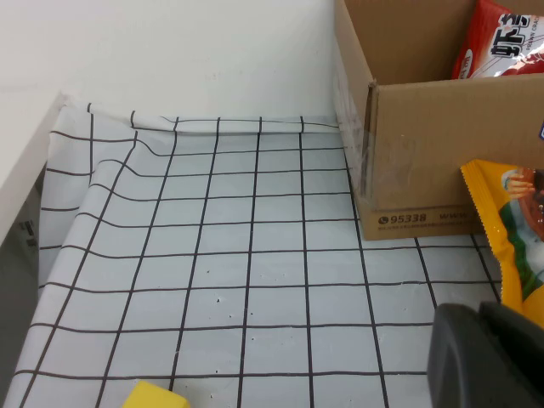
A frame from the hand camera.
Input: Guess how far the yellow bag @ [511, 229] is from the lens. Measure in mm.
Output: 340 mm or so.
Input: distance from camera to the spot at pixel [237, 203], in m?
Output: I'd say 0.511 m.
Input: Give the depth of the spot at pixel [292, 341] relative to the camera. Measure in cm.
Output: That's 38.2 cm.
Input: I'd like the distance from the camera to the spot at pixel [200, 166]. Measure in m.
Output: It's roughly 0.564 m from the lens.
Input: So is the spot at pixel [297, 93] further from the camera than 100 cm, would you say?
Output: no
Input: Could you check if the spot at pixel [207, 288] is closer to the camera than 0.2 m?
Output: no
